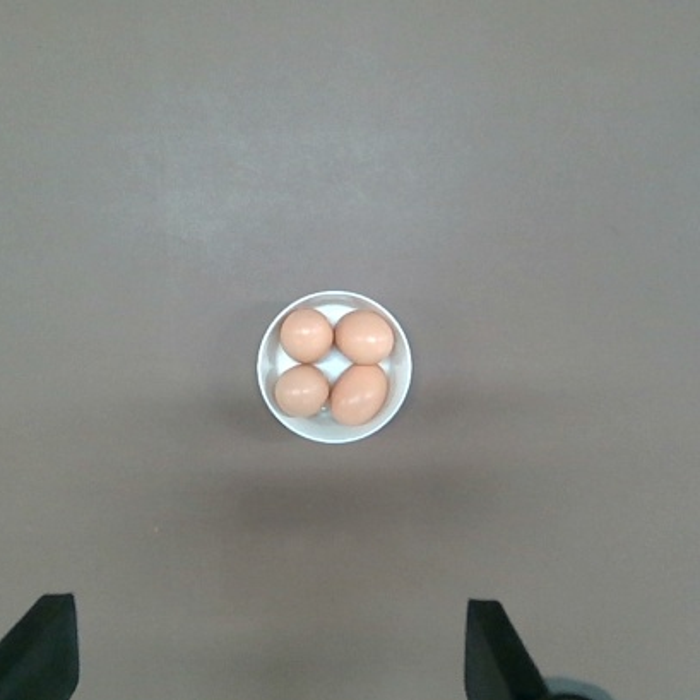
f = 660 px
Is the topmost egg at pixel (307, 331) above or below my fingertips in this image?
above
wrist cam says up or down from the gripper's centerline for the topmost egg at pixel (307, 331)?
up
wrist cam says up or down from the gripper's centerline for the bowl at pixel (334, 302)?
up
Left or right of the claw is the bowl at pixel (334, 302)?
right
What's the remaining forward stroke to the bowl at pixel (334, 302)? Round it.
38cm
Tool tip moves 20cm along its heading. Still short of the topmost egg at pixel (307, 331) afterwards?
yes
